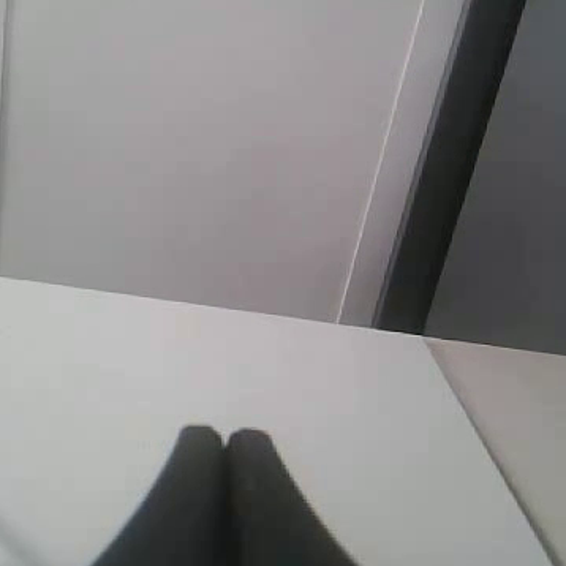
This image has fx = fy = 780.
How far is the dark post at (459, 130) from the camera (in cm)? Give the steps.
Physical span ≈ 7.1 cm
Endpoints: (434, 123), (482, 137)
Apparent span = √((482 - 434)² + (137 - 123)²) = 50 px
Depth = focal length · physical span / apparent span = 780 · 7.1 / 50 = 110.8 cm
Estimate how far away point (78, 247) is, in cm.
118.6
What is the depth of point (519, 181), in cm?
107.4
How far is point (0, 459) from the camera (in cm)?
49.4
